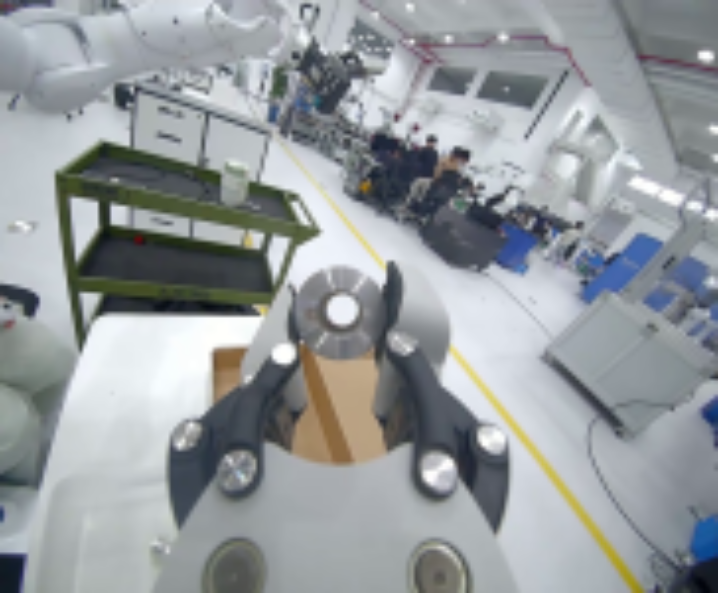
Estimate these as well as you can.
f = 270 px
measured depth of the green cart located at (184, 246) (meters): 1.15
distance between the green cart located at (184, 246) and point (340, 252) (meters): 1.57
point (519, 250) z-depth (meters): 4.66
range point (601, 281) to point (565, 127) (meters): 3.27
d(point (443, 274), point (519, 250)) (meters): 2.36
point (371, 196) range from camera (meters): 4.35
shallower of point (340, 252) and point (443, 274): point (340, 252)
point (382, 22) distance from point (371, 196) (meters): 5.60
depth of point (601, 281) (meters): 5.11
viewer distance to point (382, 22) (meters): 6.40
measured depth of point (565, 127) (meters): 5.28
